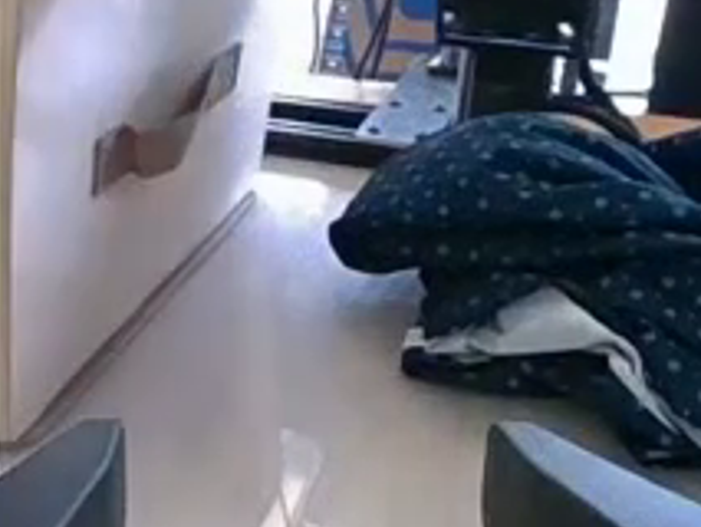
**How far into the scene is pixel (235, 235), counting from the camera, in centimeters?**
The camera is 61.9 centimeters from pixel (235, 235).

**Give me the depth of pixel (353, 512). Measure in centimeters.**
Close to 41.0 centimeters.

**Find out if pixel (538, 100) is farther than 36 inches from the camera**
No

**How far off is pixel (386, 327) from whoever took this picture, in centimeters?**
I'd estimate 54.0 centimeters.

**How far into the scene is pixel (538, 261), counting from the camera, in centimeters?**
Somewhere near 47.3 centimeters.

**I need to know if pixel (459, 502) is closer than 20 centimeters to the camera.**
No

